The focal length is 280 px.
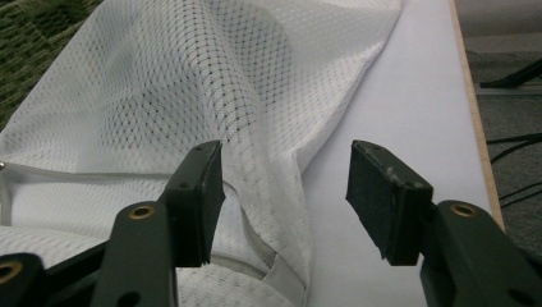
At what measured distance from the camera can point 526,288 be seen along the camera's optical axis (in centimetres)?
4.9

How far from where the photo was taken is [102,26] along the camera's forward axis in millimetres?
239

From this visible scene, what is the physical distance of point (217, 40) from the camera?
0.629 feet

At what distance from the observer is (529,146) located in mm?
940

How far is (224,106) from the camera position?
0.17 m

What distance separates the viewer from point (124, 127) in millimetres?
229

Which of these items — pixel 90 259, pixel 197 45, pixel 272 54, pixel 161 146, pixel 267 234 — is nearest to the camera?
pixel 90 259

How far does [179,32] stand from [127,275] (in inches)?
7.18

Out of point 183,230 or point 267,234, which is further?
point 267,234

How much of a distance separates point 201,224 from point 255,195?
7.2cm

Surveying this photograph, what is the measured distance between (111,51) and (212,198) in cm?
21.9

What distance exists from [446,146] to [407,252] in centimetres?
13.1

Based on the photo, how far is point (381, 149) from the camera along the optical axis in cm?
9.8

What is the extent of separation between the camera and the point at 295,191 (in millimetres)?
172

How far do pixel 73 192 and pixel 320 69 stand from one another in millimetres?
249

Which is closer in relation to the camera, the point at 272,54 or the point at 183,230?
the point at 183,230

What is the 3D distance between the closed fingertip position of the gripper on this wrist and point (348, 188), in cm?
2.4

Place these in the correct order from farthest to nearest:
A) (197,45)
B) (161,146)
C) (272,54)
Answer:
(272,54)
(161,146)
(197,45)

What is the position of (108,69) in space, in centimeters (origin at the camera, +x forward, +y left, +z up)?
(24.5, 14.4, 7.4)

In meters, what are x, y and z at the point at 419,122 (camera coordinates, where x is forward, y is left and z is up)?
(0.201, -0.109, 0.023)

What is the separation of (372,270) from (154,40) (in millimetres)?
209

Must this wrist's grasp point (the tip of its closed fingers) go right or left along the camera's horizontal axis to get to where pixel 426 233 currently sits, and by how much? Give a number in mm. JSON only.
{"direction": "right", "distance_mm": 33}

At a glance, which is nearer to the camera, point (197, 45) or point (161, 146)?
point (197, 45)

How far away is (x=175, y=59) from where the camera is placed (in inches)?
7.48

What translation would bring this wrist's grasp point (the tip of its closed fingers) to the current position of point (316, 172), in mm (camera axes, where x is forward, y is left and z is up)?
(81, -23, -7)

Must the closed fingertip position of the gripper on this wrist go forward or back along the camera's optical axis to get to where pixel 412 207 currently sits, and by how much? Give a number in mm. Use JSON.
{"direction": "back", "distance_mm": 38}

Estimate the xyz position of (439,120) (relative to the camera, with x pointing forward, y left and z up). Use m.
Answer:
(0.197, -0.120, 0.023)
